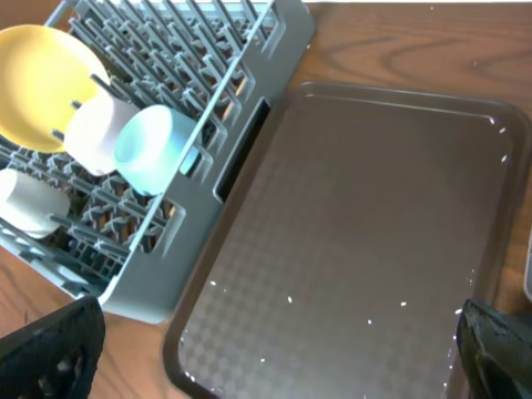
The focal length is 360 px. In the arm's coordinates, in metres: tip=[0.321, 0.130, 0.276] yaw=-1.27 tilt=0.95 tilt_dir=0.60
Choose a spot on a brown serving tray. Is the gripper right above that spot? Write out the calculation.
Brown serving tray: at (359, 239)
Where the gripper would land: (391, 364)
Gap right in the image ≈ -0.018 m
Gap up in the image ≈ 0.122 m
Image right, in the arm's axes = (cos(yaw), sin(yaw)) = (cos(-1.27), sin(-1.27)) = (0.296, -0.955)
Image up, in the arm's axes = (-sin(yaw), cos(yaw)) = (0.955, 0.296)
Move = gap right × image right + gap up × image up = -0.018 × (0.296, -0.955) + 0.122 × (0.955, 0.296) = (0.111, 0.053) m
New position = tip + move = (0.321, 0.130) + (0.111, 0.053) = (0.432, 0.183) m
Length of the move = √(0.111² + 0.053²) = 0.123 m
Lined up (within 0.02 m)? 0.123 ≥ 0.02, so no
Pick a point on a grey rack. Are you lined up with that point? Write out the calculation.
Grey rack: at (137, 238)
Where the gripper would land: (391, 364)
Gap right in the image ≈ -0.229 m
Gap up in the image ≈ 0.116 m
Image right, in the arm's axes = (cos(yaw), sin(yaw)) = (cos(-1.27), sin(-1.27)) = (0.296, -0.955)
Image up, in the arm's axes = (-sin(yaw), cos(yaw)) = (0.955, 0.296)
Move = gap right × image right + gap up × image up = -0.229 × (0.296, -0.955) + 0.116 × (0.955, 0.296) = (0.043, 0.253) m
New position = tip + move = (0.321, 0.130) + (0.043, 0.253) = (0.364, 0.383) m
Length of the move = √(0.043² + 0.253²) = 0.257 m
Lined up (within 0.02 m)? 0.257 ≥ 0.02, so no
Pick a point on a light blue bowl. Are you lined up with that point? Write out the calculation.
Light blue bowl: at (154, 136)
Where the gripper would land: (391, 364)
Gap right in the image ≈ -0.224 m
Gap up in the image ≈ 0.237 m
Image right, in the arm's axes = (cos(yaw), sin(yaw)) = (cos(-1.27), sin(-1.27)) = (0.296, -0.955)
Image up, in the arm's axes = (-sin(yaw), cos(yaw)) = (0.955, 0.296)
Move = gap right × image right + gap up × image up = -0.224 × (0.296, -0.955) + 0.237 × (0.955, 0.296) = (0.160, 0.284) m
New position = tip + move = (0.321, 0.130) + (0.160, 0.284) = (0.481, 0.414) m
Length of the move = √(0.160² + 0.284²) = 0.326 m
Lined up (within 0.02 m)? 0.326 ≥ 0.02, so no
